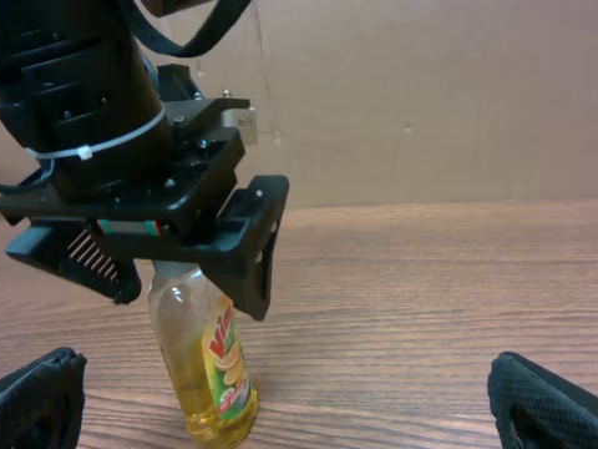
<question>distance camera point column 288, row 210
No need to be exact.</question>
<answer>It's 652 millimeters away.</answer>
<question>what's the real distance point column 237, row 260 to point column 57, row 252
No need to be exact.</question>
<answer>Roughly 113 millimeters.</answer>
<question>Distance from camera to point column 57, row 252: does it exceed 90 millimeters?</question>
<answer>Yep.</answer>
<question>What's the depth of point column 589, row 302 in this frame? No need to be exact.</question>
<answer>Depth: 372 millimeters.</answer>
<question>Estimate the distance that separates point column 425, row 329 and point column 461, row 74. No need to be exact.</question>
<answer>Best guess: 346 millimeters.</answer>
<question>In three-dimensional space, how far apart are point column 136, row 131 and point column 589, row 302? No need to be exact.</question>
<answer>I'd say 411 millimeters.</answer>
